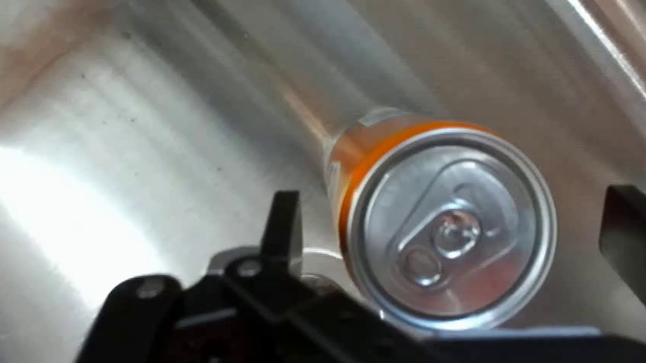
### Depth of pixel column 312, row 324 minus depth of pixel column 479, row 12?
approximately -119 mm

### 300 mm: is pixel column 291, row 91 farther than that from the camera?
no

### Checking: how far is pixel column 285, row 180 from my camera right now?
approximately 217 mm

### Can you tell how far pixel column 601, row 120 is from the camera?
approximately 221 mm

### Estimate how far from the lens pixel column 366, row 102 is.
approximately 214 mm

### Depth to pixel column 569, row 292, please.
approximately 230 mm

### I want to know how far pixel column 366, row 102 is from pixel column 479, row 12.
approximately 56 mm

